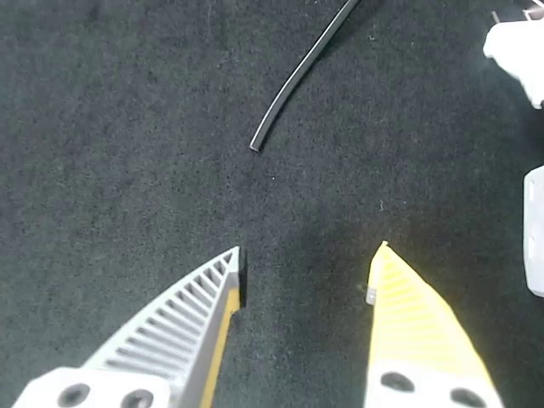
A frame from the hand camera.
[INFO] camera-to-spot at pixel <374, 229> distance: 16.0 cm
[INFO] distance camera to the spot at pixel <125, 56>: 18.2 cm
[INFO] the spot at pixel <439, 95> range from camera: 16.6 cm
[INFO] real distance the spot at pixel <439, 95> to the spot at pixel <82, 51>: 16.5 cm
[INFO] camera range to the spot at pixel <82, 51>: 18.5 cm
